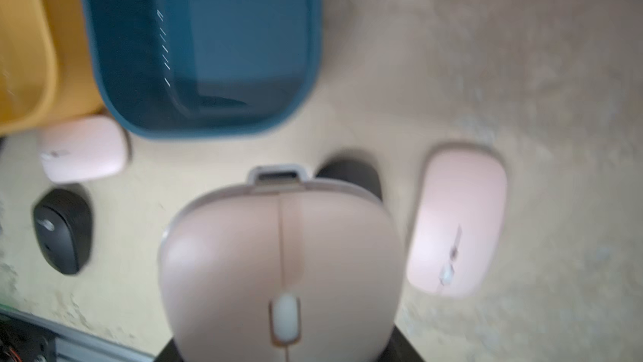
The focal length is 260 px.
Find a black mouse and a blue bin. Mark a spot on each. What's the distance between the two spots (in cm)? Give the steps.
Black mouse: at (62, 213), depth ≈ 27.1 cm
Blue bin: at (204, 30), depth ≈ 22.7 cm
Gap in the image plane ≈ 22.8 cm
Depth gap = 27.1 − 22.7 = 4.4 cm
Straight-line distance = √(gap in the image plane² + depth gap²) = √(22.8² + 4.4²) = 23.2 cm
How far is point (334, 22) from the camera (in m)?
0.205
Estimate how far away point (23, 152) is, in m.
0.305
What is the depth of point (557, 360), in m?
0.214
